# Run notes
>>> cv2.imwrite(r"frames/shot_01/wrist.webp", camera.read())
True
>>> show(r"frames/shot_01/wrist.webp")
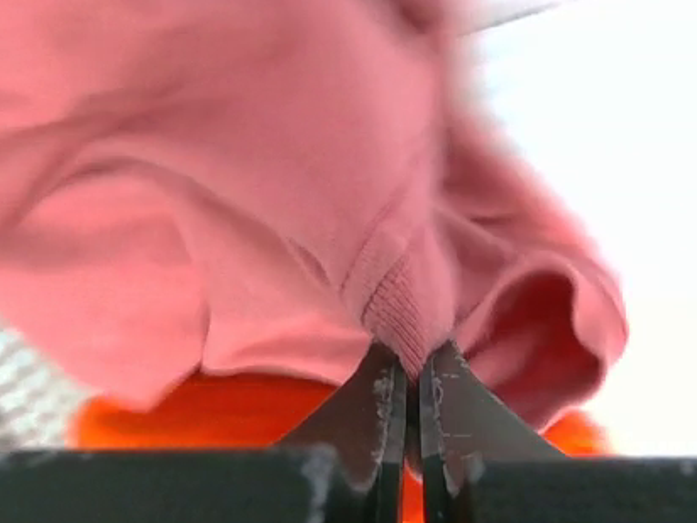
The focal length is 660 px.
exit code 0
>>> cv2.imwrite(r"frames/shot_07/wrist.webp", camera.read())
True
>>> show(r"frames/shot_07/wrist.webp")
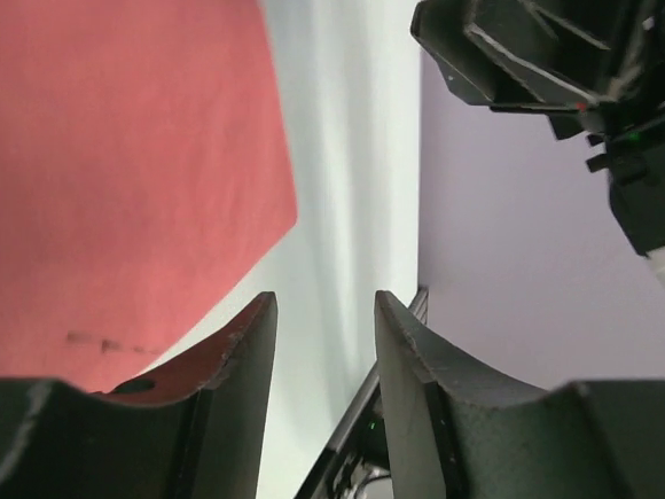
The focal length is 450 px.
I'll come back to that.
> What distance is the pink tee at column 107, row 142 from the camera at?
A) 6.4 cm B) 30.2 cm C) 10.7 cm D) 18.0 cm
D
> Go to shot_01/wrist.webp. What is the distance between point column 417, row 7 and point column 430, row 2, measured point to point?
0.7 cm
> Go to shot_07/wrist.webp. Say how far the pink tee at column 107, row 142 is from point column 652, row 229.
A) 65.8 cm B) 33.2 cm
B
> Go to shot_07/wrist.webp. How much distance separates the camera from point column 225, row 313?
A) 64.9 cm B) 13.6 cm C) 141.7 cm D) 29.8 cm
D
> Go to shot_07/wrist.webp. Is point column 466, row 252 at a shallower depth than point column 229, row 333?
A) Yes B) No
B
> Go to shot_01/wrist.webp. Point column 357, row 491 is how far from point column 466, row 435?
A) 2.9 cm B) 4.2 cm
B
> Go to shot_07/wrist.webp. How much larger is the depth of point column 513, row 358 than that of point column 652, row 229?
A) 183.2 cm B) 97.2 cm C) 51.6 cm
C
